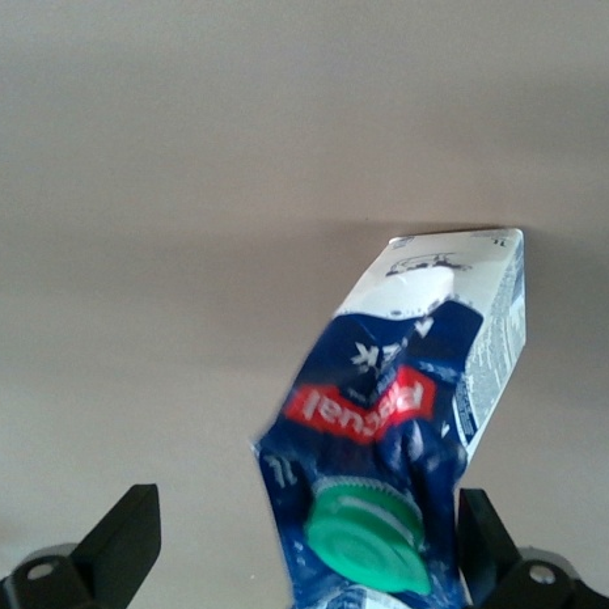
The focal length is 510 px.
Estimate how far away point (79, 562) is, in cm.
11.3
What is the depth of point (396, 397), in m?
0.155
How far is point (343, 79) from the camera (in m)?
0.251
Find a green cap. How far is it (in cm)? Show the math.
Pixel: (363, 527)
Edges: (308, 523), (419, 547)
Apparent size = √((419 − 308)² + (547 − 523)²) = 114 px
Real size ≈ 3.3 cm
Distance = focal length × real size ÷ apparent size = 510 × 3.3 ÷ 114 = 14.8 cm
